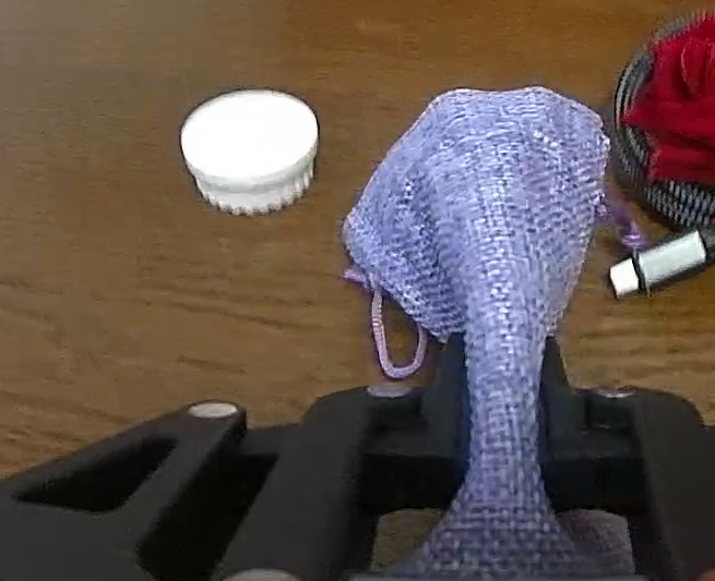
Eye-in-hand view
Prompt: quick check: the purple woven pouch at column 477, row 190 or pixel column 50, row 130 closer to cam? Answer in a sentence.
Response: Weighing the purple woven pouch at column 477, row 190 against pixel column 50, row 130 for camera distance, the nearer is the purple woven pouch at column 477, row 190.

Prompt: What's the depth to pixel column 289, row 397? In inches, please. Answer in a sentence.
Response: Relative to the camera, pixel column 289, row 397 sits at a depth of 7.5 in.

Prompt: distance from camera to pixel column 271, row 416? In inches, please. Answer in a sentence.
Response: The camera sees pixel column 271, row 416 at a depth of 7.4 in.

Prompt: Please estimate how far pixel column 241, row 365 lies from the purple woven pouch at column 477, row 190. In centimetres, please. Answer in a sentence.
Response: Pixel column 241, row 365 and the purple woven pouch at column 477, row 190 are 8.4 cm apart.

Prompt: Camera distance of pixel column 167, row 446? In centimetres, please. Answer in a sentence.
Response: In camera coordinates, pixel column 167, row 446 has a depth of 9.2 cm.

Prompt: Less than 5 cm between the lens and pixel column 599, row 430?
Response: No.

